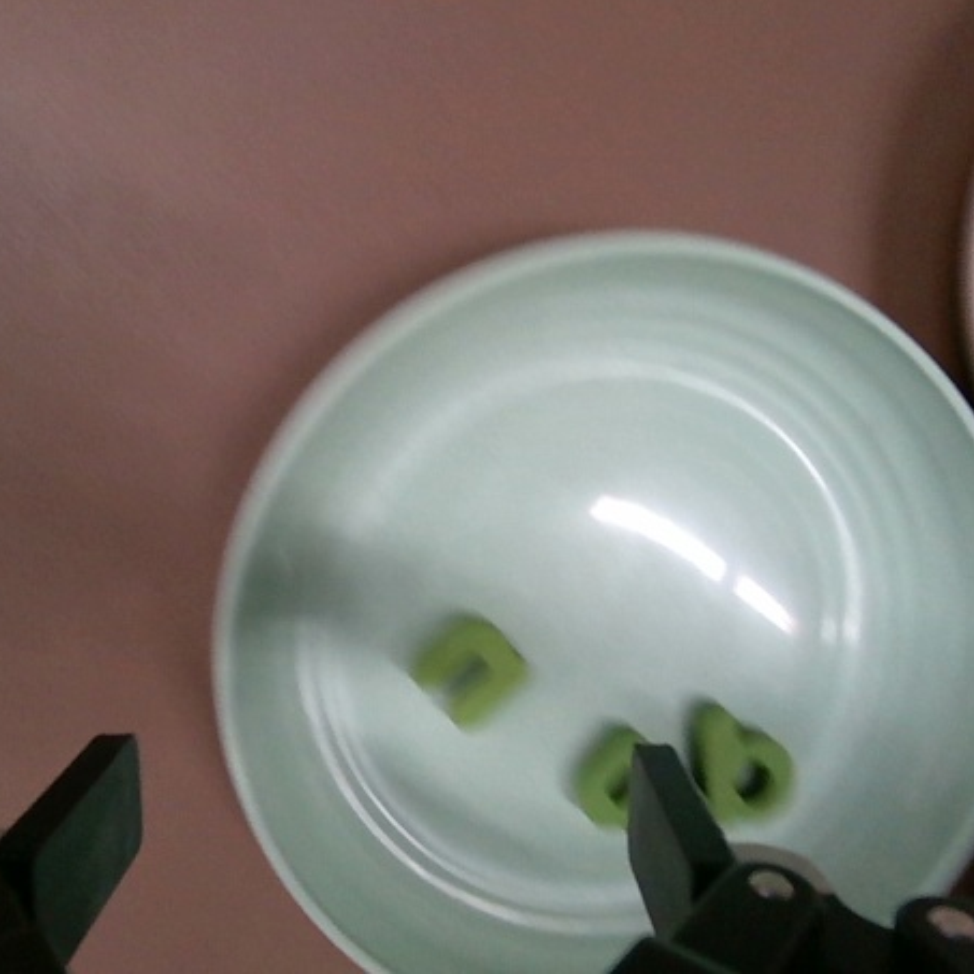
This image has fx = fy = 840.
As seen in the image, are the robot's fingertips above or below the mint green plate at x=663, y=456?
below
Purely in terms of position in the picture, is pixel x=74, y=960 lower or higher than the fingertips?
lower
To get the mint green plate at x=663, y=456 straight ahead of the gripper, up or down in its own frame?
up
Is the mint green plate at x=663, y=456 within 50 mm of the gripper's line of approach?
no
